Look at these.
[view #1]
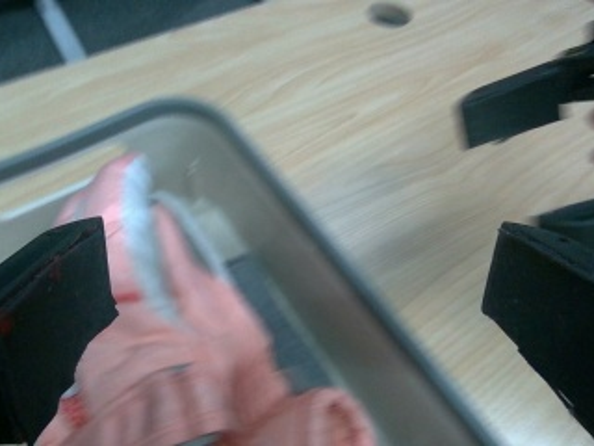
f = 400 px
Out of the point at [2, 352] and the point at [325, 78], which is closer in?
point at [2, 352]

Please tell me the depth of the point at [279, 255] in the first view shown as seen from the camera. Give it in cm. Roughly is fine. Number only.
24

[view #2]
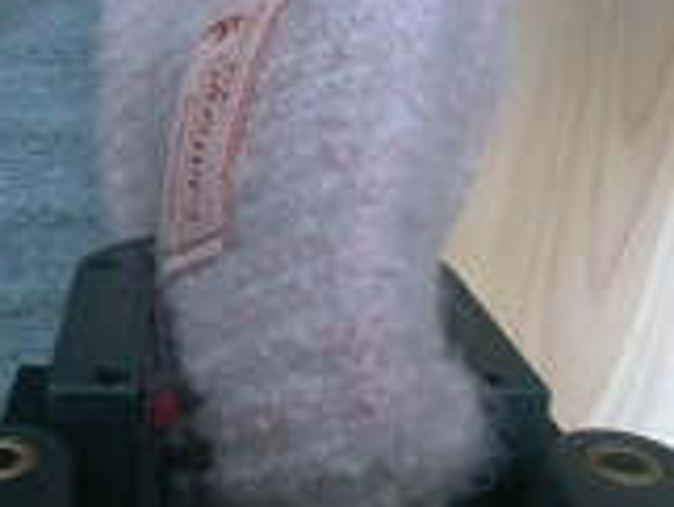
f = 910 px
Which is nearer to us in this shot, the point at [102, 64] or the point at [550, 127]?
point at [102, 64]

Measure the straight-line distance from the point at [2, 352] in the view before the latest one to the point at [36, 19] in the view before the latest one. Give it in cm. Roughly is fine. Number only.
169

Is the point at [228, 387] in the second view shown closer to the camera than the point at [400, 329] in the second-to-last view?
Yes

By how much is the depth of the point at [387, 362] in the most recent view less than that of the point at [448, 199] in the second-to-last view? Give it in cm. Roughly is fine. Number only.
25

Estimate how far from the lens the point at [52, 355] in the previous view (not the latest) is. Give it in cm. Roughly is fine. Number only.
7

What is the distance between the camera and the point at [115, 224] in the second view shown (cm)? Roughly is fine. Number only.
10

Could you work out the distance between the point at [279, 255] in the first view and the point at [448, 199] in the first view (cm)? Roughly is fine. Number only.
16

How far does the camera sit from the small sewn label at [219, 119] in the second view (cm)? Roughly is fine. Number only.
9

